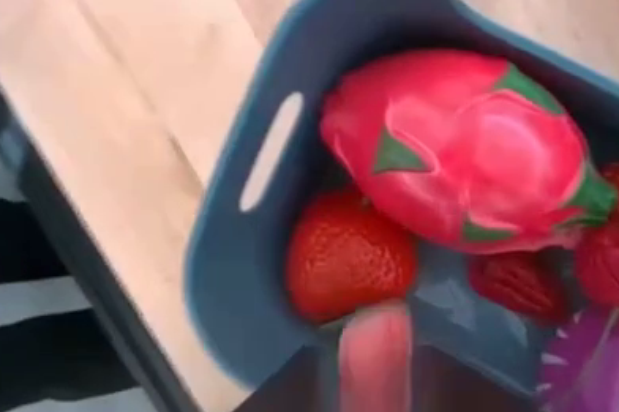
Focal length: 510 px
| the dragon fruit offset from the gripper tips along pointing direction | 0.8 inches |
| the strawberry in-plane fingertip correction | left 0.2 inches, up 0.4 inches |
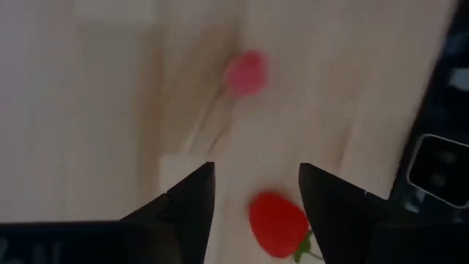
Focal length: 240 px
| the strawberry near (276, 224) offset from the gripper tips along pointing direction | 1.3 inches |
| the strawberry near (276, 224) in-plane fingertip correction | right 0.7 inches, down 2.3 inches |
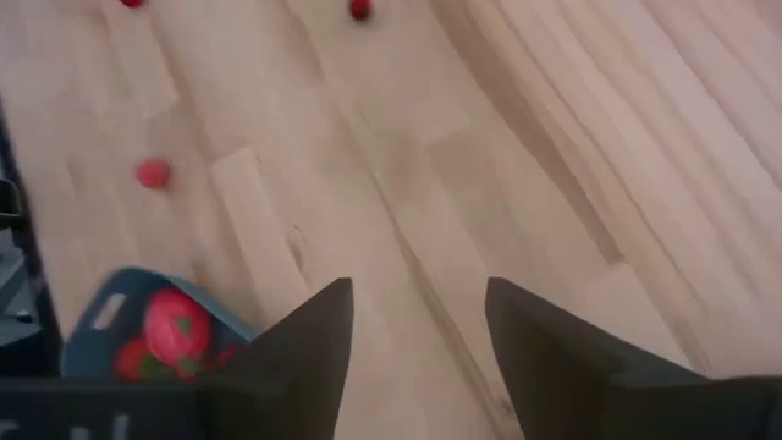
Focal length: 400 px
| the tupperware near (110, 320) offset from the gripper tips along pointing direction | 7.0 inches |
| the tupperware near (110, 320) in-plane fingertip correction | left 9.4 inches, down 5.3 inches |
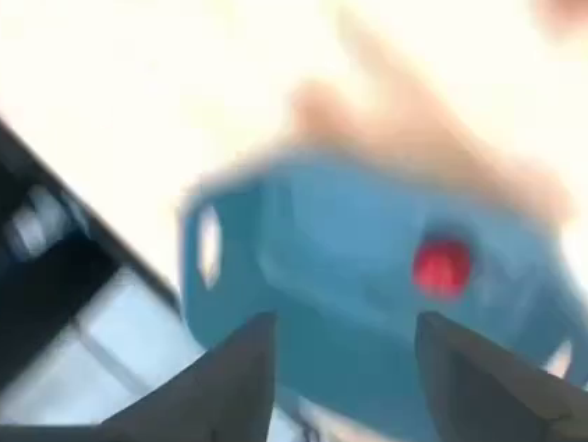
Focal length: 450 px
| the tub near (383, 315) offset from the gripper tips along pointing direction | 4.4 inches |
